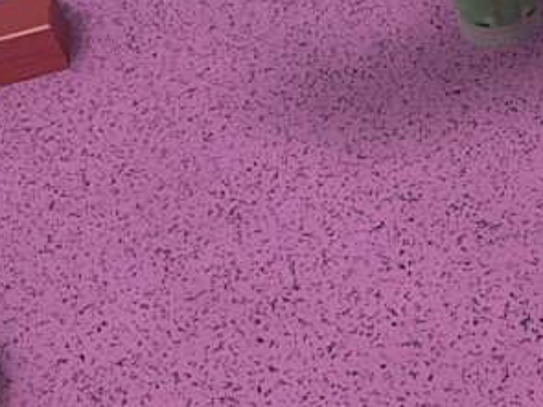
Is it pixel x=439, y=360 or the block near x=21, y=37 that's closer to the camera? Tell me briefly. Pixel x=439, y=360, I think.
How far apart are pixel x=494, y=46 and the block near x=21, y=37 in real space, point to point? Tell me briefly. Estimated: 10.2 inches.
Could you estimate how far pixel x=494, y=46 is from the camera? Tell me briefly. About 21.3 inches.
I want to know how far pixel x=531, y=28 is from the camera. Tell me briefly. Pixel x=531, y=28 sits about 21.1 inches away.
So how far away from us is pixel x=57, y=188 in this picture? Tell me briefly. 21.7 inches or so.
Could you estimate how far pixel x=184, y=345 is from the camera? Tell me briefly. I'd say 18.2 inches.
